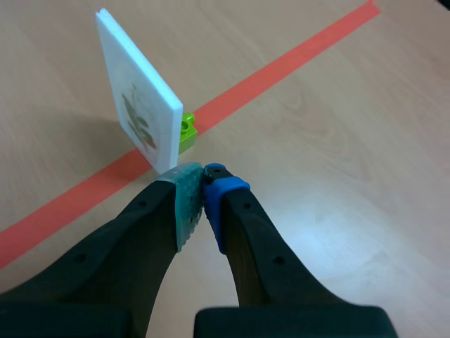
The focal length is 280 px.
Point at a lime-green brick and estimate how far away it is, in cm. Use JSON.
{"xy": [188, 136], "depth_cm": 19.6}
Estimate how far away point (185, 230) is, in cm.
11.8
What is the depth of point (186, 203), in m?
0.113
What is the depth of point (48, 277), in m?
0.059
